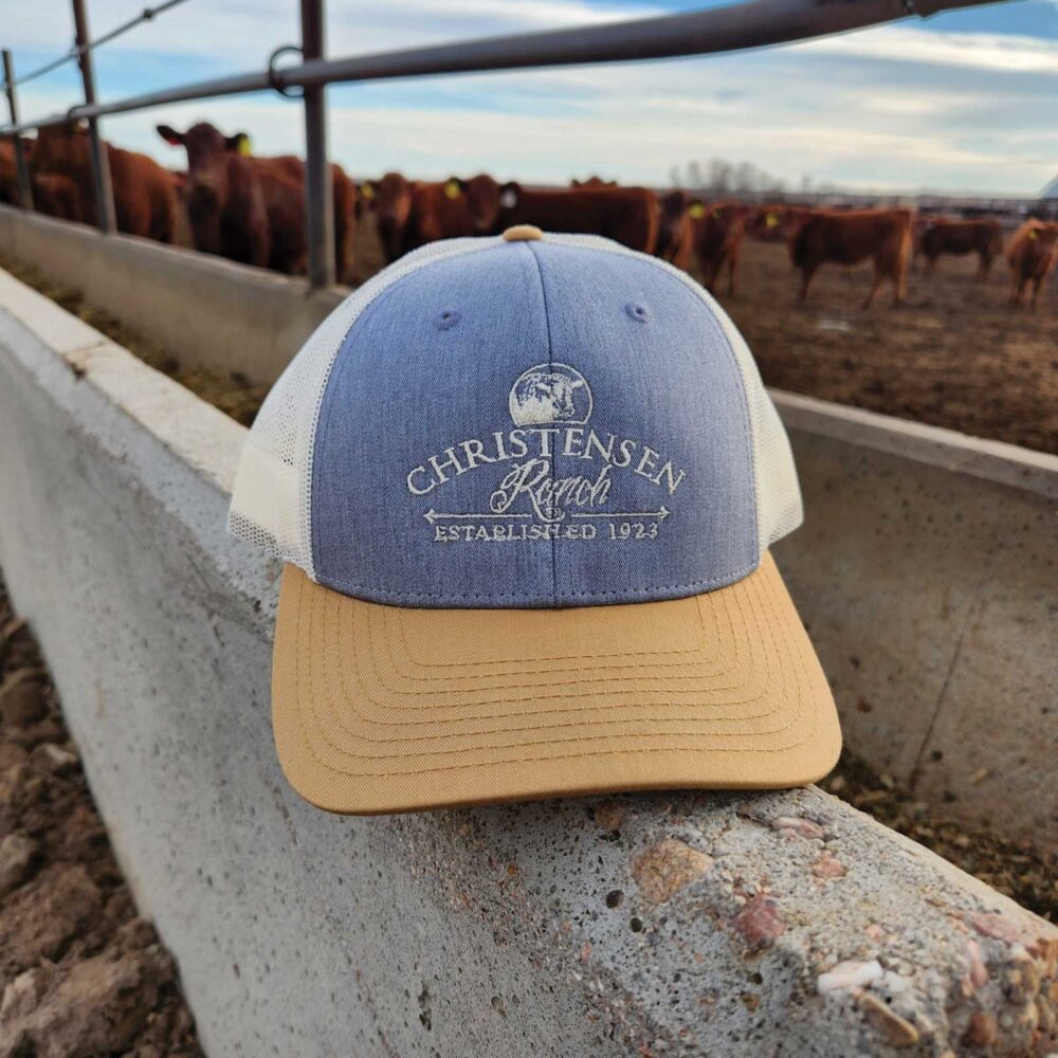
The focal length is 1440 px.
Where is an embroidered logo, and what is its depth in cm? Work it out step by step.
Pixel: (550, 472)
Edges: (406, 478), (681, 468)
Size in pixels = √((681 − 406)² + (478 − 468)²) = 275 px
Physical size ≈ 9.2 cm
Depth = focal length × physical size ÷ size in pixels = 1440 × 9.2 ÷ 275 = 48.2 cm
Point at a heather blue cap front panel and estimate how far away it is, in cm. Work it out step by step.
Pixel: (533, 438)
Edges: (314, 451), (746, 425)
Size in pixels = √((746 − 314)² + (451 − 425)²) = 433 px
Physical size ≈ 14.6 cm
Depth = focal length × physical size ÷ size in pixels = 1440 × 14.6 ÷ 433 = 48.6 cm
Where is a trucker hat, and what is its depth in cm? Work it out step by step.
Pixel: (530, 540)
Edges: (378, 277), (674, 785)
Size in pixels = √((674 − 378)² + (785 − 277)²) = 588 px
Physical size ≈ 19.6 cm
Depth = focal length × physical size ÷ size in pixels = 1440 × 19.6 ÷ 588 = 48.0 cm
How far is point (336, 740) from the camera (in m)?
0.45
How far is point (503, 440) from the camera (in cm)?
47.8
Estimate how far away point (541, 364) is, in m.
0.49
